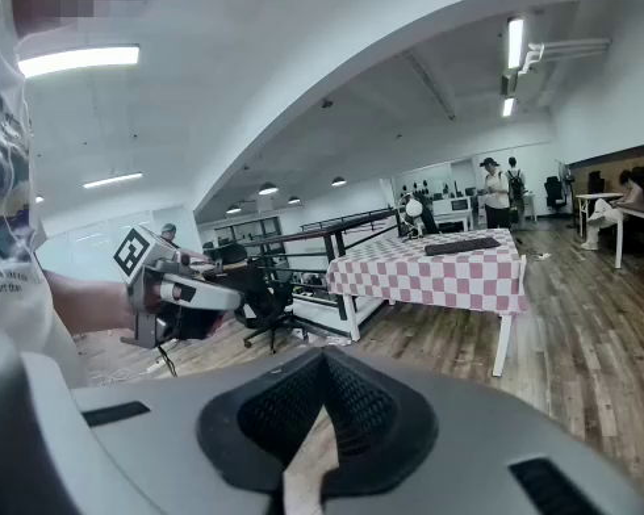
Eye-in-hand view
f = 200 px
Question: closest to cam between point x=448, y=356 and point x=398, y=101? Answer in a sentence.
Answer: Of point x=448, y=356 and point x=398, y=101, the camera is closer to point x=448, y=356.

Question: Distance from camera: which is greater, point x=217, y=187 or point x=417, y=296? Answer in a sentence.
Answer: For point x=217, y=187 versus point x=417, y=296, the deeper object is point x=217, y=187.

Question: camera-to-point x=473, y=107 minus camera-to-point x=483, y=351? Answer in a sentence.
Answer: Taking point x=483, y=351 as the reference, point x=473, y=107 is farther away by 8.8 feet.

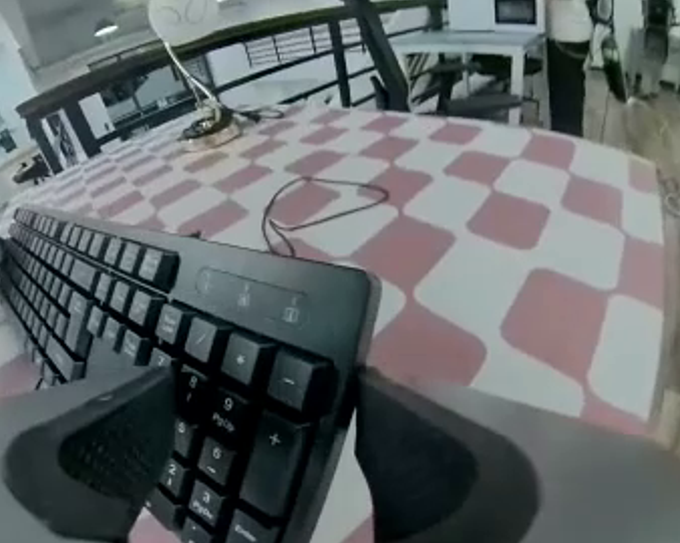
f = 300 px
Question: closest to cam between point x=328, y=127 and point x=445, y=157? Answer in a sentence.
Answer: Of point x=328, y=127 and point x=445, y=157, the camera is closer to point x=445, y=157.

Question: Distance from camera: which is greater, point x=395, y=286 or point x=544, y=188? Answer in a sentence.
Answer: For point x=395, y=286 versus point x=544, y=188, the deeper object is point x=544, y=188.

Question: camera-to-point x=224, y=41 minus camera-to-point x=202, y=210? Answer in a sentence.
Answer: Taking point x=202, y=210 as the reference, point x=224, y=41 is farther away by 2.0 feet.

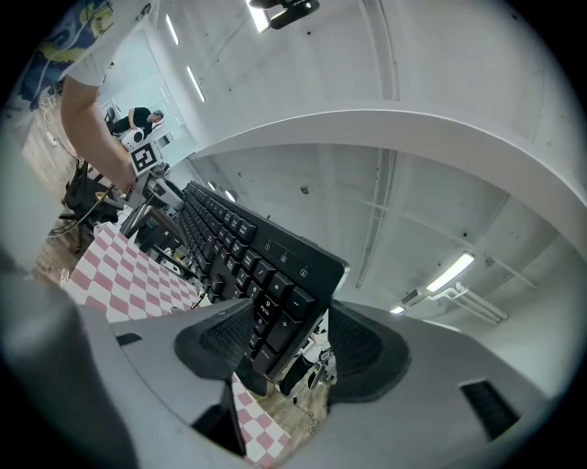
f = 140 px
Question: closest to cam between point x=297, y=201 and point x=417, y=212? Answer in a sentence.
Answer: Of point x=297, y=201 and point x=417, y=212, the camera is closer to point x=417, y=212.

Question: Distance from camera: which is greater, point x=315, y=177 or point x=339, y=150? Answer in a sentence.
Answer: For point x=315, y=177 versus point x=339, y=150, the deeper object is point x=315, y=177.

Question: camera-to-point x=197, y=131 minus camera-to-point x=305, y=356? Answer in a sentence.
Answer: Taking point x=305, y=356 as the reference, point x=197, y=131 is farther away by 5.9 feet.

